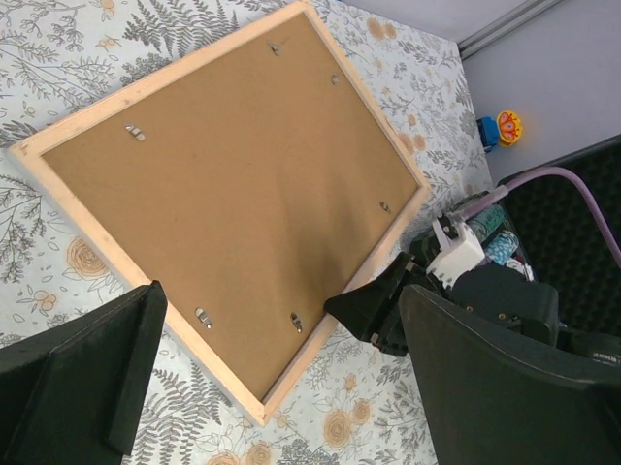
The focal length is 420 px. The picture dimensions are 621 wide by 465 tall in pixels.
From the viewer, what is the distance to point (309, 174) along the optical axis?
52.2 centimetres

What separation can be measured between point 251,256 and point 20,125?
0.24m

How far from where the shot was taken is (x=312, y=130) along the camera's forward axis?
543 millimetres

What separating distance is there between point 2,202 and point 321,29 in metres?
0.46

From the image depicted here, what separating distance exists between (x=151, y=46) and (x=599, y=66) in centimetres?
73.7

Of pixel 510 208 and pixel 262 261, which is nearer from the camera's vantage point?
pixel 262 261

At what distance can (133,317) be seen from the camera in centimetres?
11.7

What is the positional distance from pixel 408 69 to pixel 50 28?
1.807 feet

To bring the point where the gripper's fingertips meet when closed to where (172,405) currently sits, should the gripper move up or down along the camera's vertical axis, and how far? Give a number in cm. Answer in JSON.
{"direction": "down", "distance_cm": 13.7}

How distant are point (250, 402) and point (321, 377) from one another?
10.0 centimetres

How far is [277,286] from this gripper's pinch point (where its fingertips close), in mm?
314

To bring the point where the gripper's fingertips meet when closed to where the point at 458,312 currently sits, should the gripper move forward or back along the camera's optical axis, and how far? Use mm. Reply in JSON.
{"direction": "back", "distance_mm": 36}

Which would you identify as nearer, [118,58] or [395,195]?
[118,58]

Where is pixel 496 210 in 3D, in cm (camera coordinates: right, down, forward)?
(29.5, -3.5, 68.0)

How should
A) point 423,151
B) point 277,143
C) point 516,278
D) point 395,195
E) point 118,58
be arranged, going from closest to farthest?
point 516,278
point 118,58
point 277,143
point 395,195
point 423,151

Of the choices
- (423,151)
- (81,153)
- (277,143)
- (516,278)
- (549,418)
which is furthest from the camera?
(423,151)

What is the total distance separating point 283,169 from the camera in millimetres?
498

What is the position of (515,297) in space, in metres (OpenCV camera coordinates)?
(0.147, 0.047, 0.306)

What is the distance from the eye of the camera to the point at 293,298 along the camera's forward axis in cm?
47.0

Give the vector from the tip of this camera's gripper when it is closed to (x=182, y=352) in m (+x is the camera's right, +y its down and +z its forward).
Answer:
(-0.110, 0.093, 0.237)

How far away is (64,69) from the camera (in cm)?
37.4

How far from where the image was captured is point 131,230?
37.4 centimetres

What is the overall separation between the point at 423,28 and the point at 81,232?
0.71 meters

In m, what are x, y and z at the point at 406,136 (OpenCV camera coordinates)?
(0.153, -0.155, 0.682)

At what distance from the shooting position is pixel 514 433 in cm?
7.7

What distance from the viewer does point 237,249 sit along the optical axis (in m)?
0.44

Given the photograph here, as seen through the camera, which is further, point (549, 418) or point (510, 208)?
point (510, 208)
